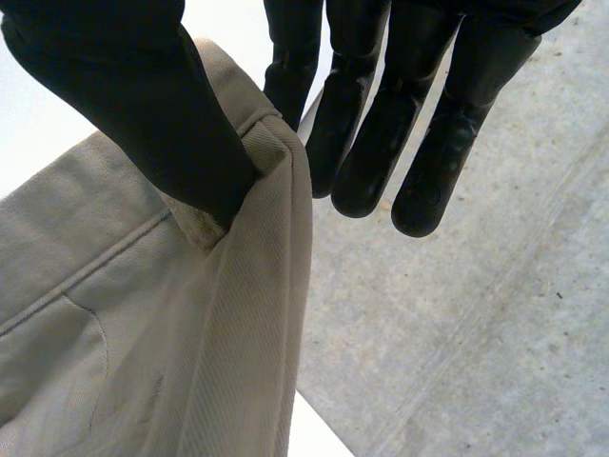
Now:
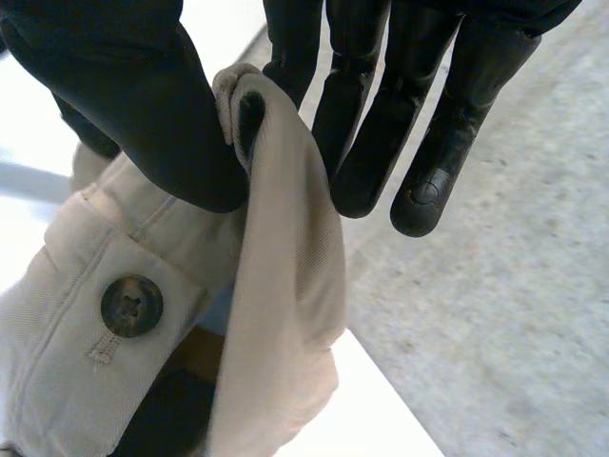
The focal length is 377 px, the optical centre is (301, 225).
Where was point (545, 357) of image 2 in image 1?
out of view
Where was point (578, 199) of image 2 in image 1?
out of view
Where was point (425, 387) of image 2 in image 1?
out of view
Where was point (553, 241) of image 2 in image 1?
out of view
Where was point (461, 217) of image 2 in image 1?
[528, 366]
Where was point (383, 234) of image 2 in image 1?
[436, 396]
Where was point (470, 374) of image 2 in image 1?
out of view
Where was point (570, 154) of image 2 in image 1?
out of view
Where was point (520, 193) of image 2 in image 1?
[594, 331]
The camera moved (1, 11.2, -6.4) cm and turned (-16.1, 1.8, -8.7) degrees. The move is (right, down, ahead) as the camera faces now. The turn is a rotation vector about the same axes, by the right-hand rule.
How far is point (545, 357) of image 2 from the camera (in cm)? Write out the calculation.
Match in image 1: out of view, so can't triangulate
Depth by eye ~ 60.3 cm
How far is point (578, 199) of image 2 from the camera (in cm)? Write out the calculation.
Match in image 1: out of view, so can't triangulate
Depth by eye ~ 60.3 cm
